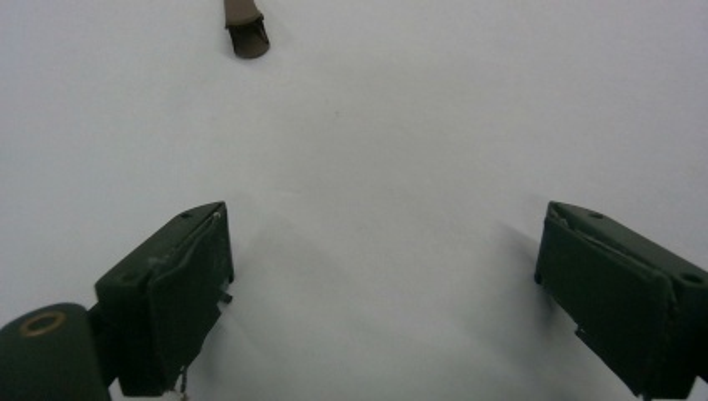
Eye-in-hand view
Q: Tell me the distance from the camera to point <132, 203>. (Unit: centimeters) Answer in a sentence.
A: The depth of point <132, 203> is 11.5 cm.
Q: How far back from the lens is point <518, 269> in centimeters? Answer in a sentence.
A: From the lens, point <518, 269> is about 10.9 cm away.
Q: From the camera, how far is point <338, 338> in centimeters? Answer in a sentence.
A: By my estimate, point <338, 338> is 10.0 cm from the camera.
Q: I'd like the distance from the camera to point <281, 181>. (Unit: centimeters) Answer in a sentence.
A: The scene depth at point <281, 181> is 11.8 cm.
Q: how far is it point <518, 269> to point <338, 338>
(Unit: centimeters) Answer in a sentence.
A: Measured point to point, point <518, 269> and point <338, 338> are 5.7 cm apart.
